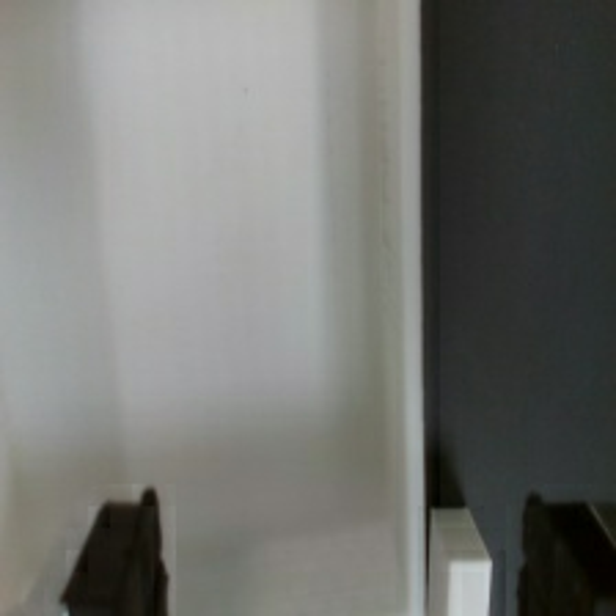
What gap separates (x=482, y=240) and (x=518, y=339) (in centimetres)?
3.6

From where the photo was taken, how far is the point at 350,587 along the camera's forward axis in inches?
9.49

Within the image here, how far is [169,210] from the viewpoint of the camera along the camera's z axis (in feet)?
0.69

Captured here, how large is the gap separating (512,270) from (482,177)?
0.03 metres

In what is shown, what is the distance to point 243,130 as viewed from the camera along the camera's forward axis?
0.672 feet

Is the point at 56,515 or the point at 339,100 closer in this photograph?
the point at 339,100

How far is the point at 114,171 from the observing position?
0.20 meters

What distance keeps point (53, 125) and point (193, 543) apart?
0.442ft

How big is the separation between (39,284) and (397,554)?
19.9 cm

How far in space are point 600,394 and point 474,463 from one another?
7.0 cm

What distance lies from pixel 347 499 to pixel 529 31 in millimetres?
158

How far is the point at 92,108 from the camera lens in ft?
0.66

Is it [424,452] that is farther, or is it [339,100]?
[424,452]

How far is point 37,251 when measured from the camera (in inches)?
8.22

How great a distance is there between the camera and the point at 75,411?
0.723ft

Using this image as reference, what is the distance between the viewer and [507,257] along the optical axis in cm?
21.9

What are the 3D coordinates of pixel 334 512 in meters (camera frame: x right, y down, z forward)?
(0.012, 0.064, 0.235)

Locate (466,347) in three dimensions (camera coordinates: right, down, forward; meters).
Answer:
(0.079, 0.013, 0.225)

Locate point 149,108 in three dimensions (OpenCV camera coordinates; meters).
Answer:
(-0.075, -0.051, 0.202)

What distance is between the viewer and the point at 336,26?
201 mm
